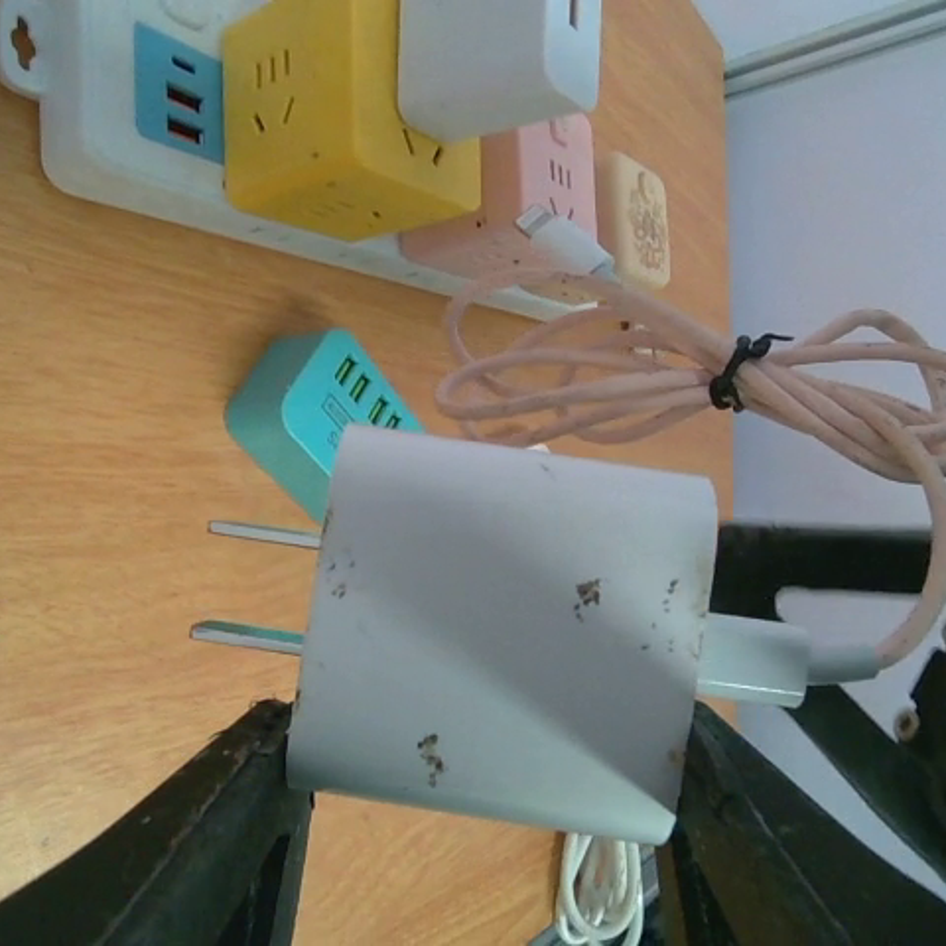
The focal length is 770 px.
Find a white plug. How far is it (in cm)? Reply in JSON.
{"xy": [487, 67], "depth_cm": 20.1}
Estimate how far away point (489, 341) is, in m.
0.41
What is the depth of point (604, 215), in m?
0.34
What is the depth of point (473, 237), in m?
0.29
